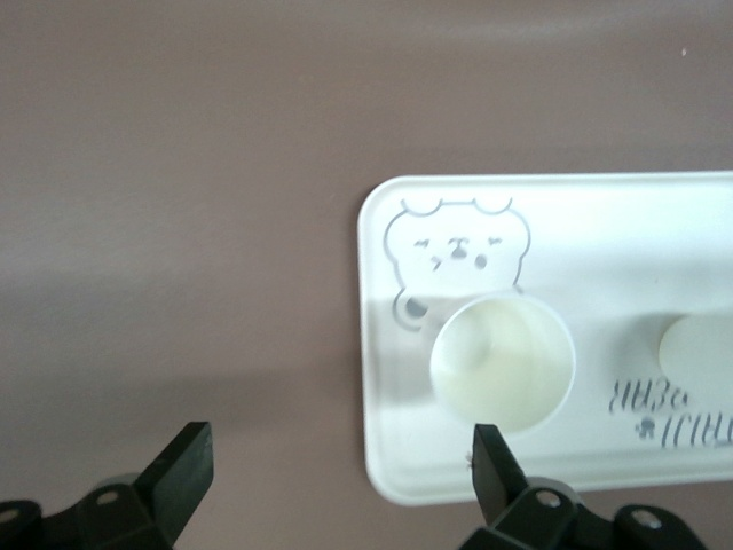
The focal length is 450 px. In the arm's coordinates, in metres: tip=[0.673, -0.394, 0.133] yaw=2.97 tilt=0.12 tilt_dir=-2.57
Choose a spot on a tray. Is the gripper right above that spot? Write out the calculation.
Tray: pixel (627, 252)
Going straight down, the gripper lands at: (337, 370)
Error right in the picture ≈ 0.209 m
Error up in the picture ≈ 0.078 m
Picture right, in the arm's axes = (cos(yaw), sin(yaw)) = (cos(2.97), sin(2.97)) = (-0.985, 0.171)
Picture up, in the arm's axes = (-sin(yaw), cos(yaw)) = (-0.171, -0.985)
Move = error right × picture right + error up × picture up = 0.209 × (-0.985, 0.171) + 0.078 × (-0.171, -0.985) = (-0.219, -0.041) m
Target = tip + move = (0.673, -0.394) + (-0.219, -0.041) = (0.454, -0.435) m
Distance to move = √((-0.219)² + (-0.041)²) = 0.223 m
Lined up (within 0.02 m)? 0.223 ≥ 0.02, so no
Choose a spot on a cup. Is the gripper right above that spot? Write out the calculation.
Cup: pixel (502, 355)
Going straight down, the gripper lands at: (337, 370)
Error right in the picture ≈ 0.116 m
Error up in the picture ≈ 0.007 m
Picture right, in the arm's axes = (cos(yaw), sin(yaw)) = (cos(2.97), sin(2.97)) = (-0.985, 0.171)
Picture up, in the arm's axes = (-sin(yaw), cos(yaw)) = (-0.171, -0.985)
Move = error right × picture right + error up × picture up = 0.116 × (-0.985, 0.171) + 0.007 × (-0.171, -0.985) = (-0.115, 0.013) m
Target = tip + move = (0.673, -0.394) + (-0.115, 0.013) = (0.558, -0.381) m
Distance to move = √((-0.115)² + 0.013²) = 0.116 m
Lined up (within 0.02 m)? 0.116 ≥ 0.02, so no
